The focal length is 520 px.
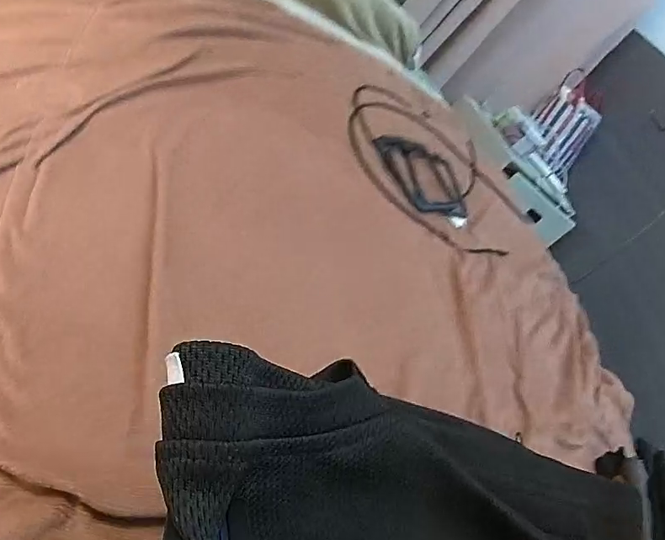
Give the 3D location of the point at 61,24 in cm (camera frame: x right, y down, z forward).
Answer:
(-22.7, -24.2, 39.4)

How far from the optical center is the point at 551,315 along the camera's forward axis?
0.676 metres

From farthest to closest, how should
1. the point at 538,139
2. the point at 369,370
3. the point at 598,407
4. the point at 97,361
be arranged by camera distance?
1. the point at 538,139
2. the point at 598,407
3. the point at 369,370
4. the point at 97,361

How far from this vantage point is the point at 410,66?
3.528 feet

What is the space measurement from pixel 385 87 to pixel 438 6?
85.0 cm

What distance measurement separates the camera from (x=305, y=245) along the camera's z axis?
39.0 cm

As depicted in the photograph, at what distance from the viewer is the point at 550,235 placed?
1.633 m

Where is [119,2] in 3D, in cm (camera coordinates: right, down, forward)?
(-19.8, -29.6, 46.3)

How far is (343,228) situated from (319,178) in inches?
2.46

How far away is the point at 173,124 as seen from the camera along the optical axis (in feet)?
1.286

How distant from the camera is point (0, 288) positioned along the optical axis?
0.680 feet

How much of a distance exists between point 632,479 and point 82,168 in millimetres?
588

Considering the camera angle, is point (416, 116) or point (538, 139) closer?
point (416, 116)

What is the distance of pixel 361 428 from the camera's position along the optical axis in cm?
13.8

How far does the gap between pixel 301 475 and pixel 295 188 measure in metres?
0.340

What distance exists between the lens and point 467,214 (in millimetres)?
669

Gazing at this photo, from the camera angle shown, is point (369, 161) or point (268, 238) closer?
point (268, 238)

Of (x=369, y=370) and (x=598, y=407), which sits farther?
(x=598, y=407)

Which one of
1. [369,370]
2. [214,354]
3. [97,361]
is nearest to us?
[214,354]

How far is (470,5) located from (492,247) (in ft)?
3.491

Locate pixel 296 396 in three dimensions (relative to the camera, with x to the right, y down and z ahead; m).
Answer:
(-0.009, 0.032, 0.127)

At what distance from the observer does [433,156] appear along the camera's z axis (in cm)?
67.8

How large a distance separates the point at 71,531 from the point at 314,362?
0.180 metres
